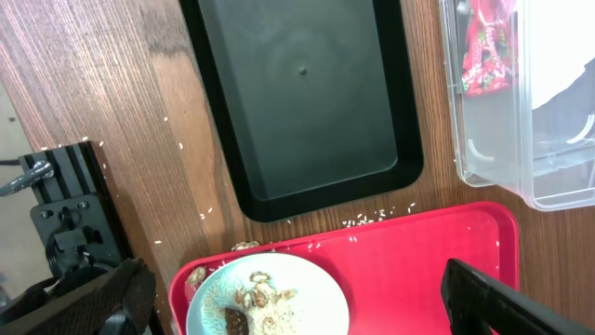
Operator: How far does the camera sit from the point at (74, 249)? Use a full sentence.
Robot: From where the picture was taken, the point at (74, 249) is about 12.1 inches away.
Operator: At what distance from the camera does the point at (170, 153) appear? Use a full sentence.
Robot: The distance between the lens and the point at (170, 153) is 12.5 inches.
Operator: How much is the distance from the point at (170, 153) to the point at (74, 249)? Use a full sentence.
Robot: The direct distance between the point at (170, 153) and the point at (74, 249) works out to 5.4 inches.
